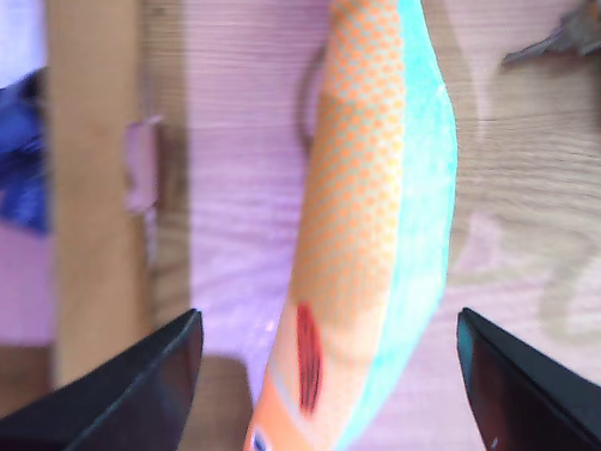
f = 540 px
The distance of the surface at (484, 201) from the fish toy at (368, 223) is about 70 millimeters.
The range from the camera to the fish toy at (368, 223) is 165 millimeters.
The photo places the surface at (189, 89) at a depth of 230 millimeters.
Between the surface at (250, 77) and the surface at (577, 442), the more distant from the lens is the surface at (250, 77).
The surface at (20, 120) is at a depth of 200 millimeters.
